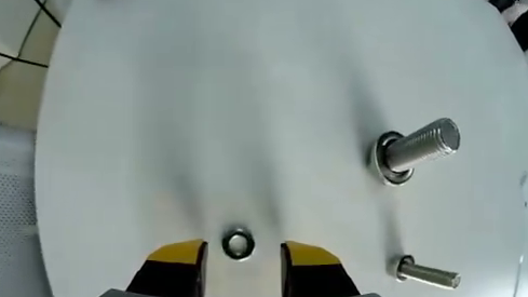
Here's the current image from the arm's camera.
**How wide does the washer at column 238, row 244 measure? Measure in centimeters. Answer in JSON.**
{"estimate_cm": 1.9}

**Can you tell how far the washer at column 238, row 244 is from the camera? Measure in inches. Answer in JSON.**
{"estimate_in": 5.0}

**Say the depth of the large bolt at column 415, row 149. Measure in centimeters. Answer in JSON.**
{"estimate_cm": 9.2}

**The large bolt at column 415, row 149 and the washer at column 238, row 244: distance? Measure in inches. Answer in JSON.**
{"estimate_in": 4.5}

